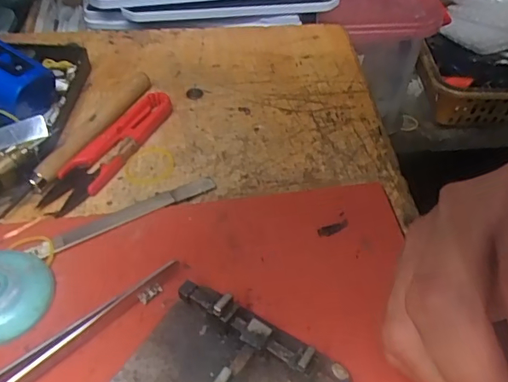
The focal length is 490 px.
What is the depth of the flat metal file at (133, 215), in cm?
25.0
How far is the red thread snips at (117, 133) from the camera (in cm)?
27.6
